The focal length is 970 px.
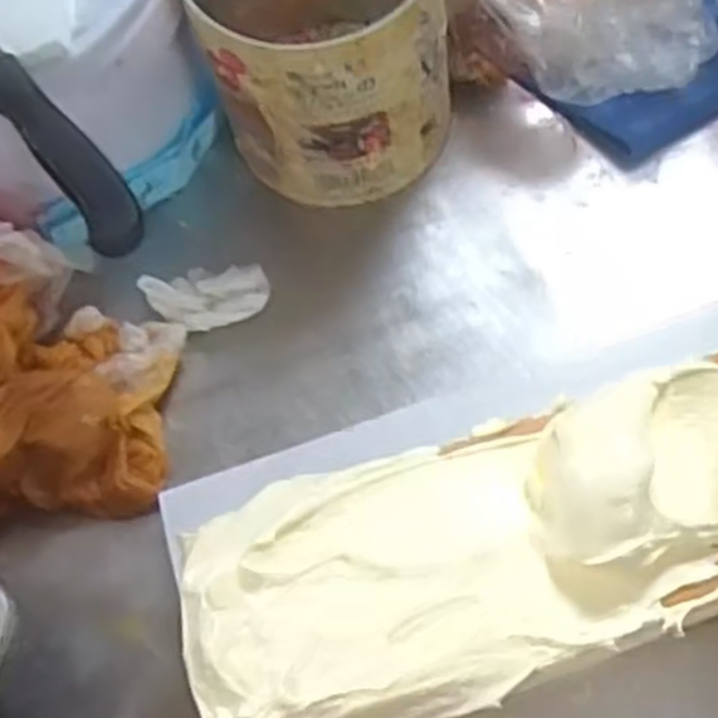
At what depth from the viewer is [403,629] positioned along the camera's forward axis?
16.52 inches

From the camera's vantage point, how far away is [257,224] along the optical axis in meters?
0.628

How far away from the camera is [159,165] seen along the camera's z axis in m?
0.603

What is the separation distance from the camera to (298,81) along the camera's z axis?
50.8cm

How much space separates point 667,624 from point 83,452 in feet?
1.060

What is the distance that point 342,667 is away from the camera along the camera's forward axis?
0.414m

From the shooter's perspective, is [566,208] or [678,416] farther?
[566,208]

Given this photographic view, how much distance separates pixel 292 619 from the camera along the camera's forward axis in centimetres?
42.4

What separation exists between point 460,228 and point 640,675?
0.943 ft

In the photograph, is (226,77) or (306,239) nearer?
(226,77)

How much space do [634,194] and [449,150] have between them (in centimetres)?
12.6

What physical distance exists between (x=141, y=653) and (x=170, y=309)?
196 millimetres

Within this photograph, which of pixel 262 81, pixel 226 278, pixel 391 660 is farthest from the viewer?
pixel 226 278

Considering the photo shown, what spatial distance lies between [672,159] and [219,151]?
0.963ft

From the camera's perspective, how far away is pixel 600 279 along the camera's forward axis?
0.577 metres

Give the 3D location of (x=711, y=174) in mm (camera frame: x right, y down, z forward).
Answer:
(226, -119, 605)

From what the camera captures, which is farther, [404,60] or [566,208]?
[566,208]

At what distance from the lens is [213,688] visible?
42.7 centimetres

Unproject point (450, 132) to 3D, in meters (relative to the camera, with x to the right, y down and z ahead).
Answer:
(0.061, -0.150, 0.640)

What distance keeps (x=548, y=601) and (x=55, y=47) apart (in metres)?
0.355

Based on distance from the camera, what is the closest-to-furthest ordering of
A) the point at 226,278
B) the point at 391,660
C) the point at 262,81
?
the point at 391,660, the point at 262,81, the point at 226,278

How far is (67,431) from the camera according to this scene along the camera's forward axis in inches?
21.36

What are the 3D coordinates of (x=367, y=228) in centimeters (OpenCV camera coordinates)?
(0.6, -8.4, 62.2)
